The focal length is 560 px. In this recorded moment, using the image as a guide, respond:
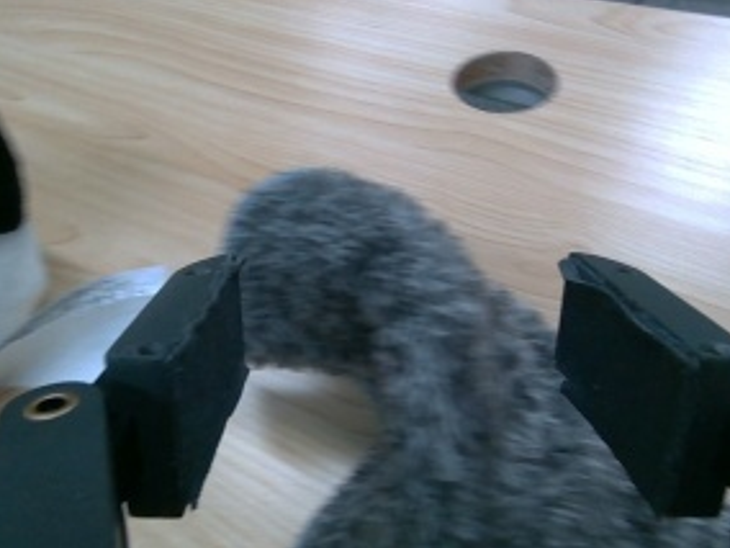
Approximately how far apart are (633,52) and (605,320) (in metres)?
0.235

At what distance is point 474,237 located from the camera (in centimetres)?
21.4

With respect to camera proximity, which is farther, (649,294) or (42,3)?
(42,3)

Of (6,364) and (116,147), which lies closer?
(6,364)

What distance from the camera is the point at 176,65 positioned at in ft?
1.028

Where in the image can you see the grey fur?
(417, 338)

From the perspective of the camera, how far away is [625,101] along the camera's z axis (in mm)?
249

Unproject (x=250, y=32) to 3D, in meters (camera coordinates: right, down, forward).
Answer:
(-0.068, -0.143, 0.325)

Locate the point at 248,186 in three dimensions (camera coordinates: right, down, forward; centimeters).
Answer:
(-5.2, -3.9, 24.7)

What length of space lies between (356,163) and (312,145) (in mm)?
26

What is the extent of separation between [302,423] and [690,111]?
20.8 cm

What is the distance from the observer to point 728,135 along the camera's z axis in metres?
0.230

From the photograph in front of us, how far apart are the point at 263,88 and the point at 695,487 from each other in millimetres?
267

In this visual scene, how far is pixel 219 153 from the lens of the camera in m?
0.262

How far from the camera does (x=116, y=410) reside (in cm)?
6.7

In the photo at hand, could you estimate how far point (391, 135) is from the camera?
255mm

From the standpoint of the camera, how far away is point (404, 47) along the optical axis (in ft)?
0.971

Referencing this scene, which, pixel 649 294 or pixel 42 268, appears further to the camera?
pixel 42 268
